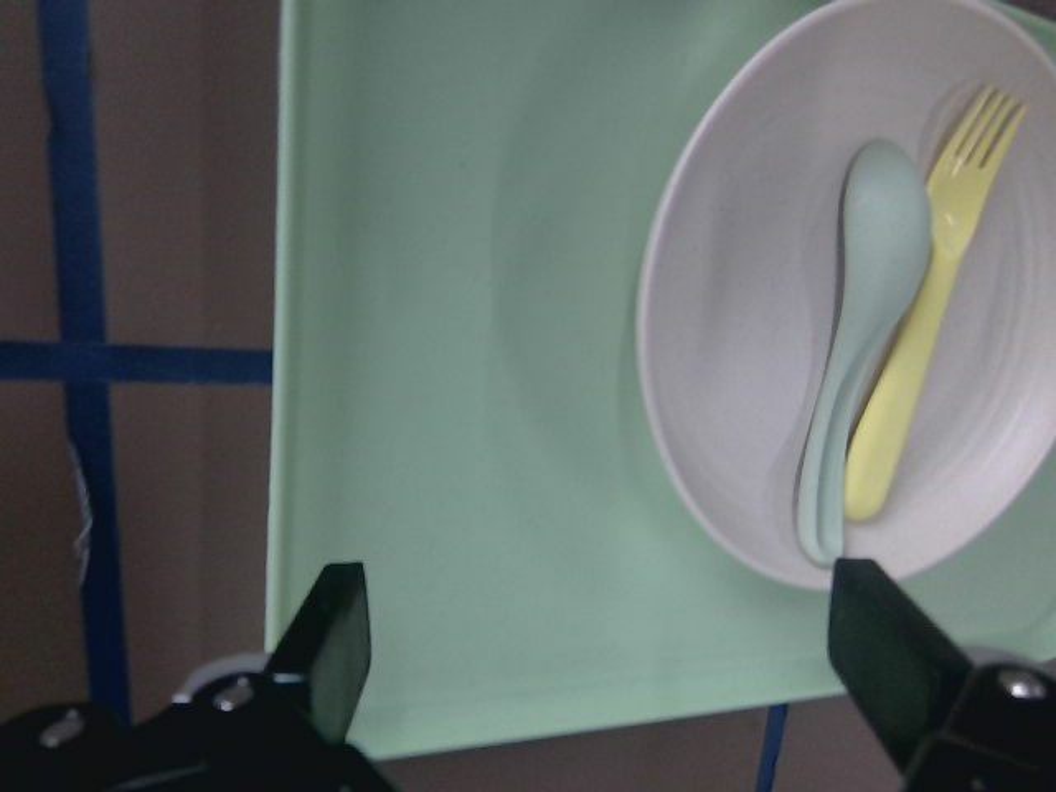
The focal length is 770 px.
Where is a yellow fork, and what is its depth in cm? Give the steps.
Location: (966, 169)
Opposite edges: (844, 513), (997, 89)
Size in pixels = sqrt((997 - 844)^2 + (513 - 89)^2) = 451 px
True size ≈ 15.7 cm
Depth = focal length * true size / size in pixels = 770 * 15.7 / 451 = 26.8 cm
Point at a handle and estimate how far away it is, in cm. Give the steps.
Location: (885, 421)
Opposite edges: (852, 519), (940, 255)
Size in pixels = sqrt((940 - 852)^2 + (519 - 255)^2) = 278 px
True size ≈ 10.1 cm
Depth = focal length * true size / size in pixels = 770 * 10.1 / 278 = 28.0 cm
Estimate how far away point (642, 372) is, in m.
0.224
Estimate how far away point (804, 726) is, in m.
0.318
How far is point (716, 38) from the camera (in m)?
0.231
